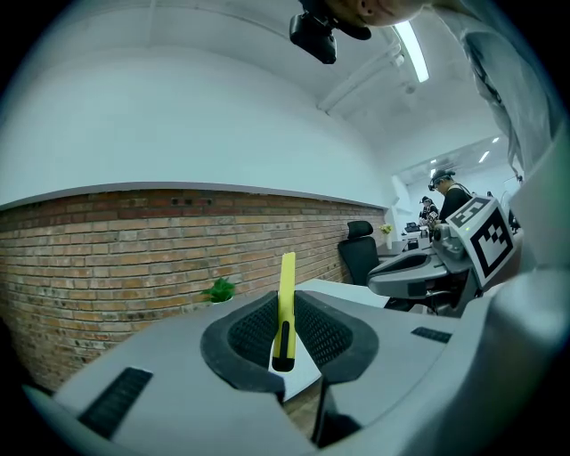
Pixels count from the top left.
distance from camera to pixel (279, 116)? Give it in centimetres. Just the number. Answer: 103.9
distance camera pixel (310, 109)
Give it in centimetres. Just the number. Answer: 145.1
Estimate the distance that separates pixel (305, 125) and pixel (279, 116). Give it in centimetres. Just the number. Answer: 37.0
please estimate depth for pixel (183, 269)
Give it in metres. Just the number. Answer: 0.587
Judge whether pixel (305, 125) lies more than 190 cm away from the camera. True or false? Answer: false
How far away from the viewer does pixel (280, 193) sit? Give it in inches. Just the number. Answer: 38.0
